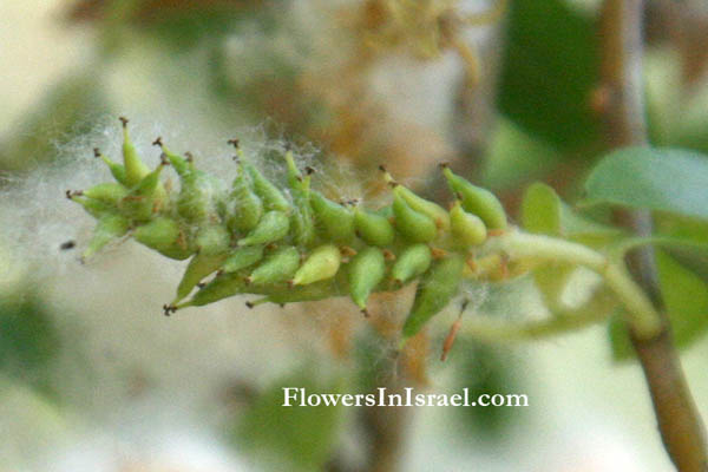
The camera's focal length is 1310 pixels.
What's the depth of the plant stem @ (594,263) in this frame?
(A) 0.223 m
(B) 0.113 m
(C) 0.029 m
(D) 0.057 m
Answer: (B) 0.113 m
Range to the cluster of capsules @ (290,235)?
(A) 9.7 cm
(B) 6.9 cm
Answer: (A) 9.7 cm
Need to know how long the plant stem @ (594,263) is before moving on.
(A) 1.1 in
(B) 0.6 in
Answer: (B) 0.6 in
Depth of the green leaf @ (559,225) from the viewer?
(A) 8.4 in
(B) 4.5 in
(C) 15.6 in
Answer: (B) 4.5 in
